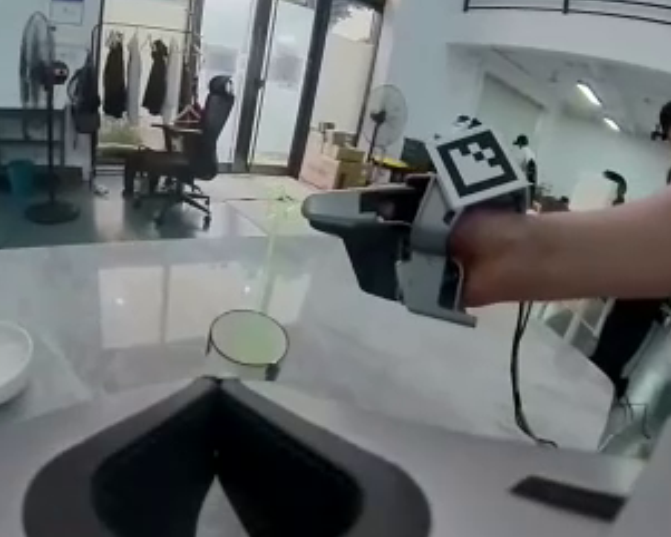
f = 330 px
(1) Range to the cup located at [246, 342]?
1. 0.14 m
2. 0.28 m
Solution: 2.
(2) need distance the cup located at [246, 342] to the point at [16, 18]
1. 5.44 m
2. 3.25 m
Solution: 2.
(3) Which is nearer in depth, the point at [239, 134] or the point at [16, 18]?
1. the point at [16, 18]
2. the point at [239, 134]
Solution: 1.
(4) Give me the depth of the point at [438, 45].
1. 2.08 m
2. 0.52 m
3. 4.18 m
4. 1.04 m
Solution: 3.
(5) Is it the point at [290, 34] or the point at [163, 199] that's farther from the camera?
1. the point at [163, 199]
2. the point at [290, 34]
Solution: 2.
